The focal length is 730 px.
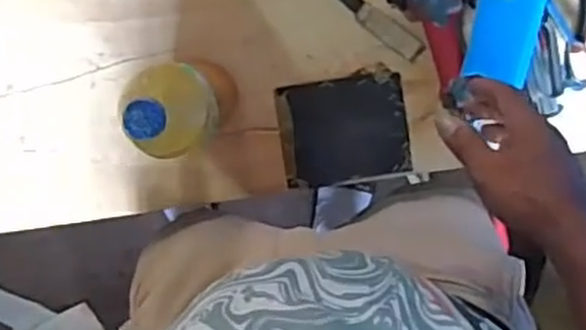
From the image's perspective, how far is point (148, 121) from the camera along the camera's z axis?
54.5cm

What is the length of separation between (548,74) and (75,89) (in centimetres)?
51.1

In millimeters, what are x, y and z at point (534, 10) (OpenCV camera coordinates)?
(238, -152, 730)

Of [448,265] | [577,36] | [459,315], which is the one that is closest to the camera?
[459,315]

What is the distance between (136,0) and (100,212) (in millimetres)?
244

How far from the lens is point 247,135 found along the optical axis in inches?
32.20

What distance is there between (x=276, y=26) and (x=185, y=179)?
0.202m

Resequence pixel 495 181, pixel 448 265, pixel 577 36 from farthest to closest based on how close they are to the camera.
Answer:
pixel 577 36, pixel 448 265, pixel 495 181

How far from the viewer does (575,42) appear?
789 millimetres

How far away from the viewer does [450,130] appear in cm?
56.5

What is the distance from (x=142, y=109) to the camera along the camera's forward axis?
0.544 m

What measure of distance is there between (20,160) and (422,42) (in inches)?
18.57

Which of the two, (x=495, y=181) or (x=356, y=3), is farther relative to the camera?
(x=356, y=3)

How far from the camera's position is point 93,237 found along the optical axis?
138.0cm

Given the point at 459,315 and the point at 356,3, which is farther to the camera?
the point at 356,3

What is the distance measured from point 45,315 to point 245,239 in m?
0.901

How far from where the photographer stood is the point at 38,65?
818 mm

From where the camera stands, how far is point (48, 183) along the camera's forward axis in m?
0.833

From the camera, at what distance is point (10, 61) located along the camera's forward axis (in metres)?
0.818

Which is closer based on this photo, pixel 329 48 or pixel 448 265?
pixel 448 265

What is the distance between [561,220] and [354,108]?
347 mm

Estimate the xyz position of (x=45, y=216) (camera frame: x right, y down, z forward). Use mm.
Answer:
(-286, 59, 838)

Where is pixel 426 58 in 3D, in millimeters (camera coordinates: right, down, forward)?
(144, -115, 797)
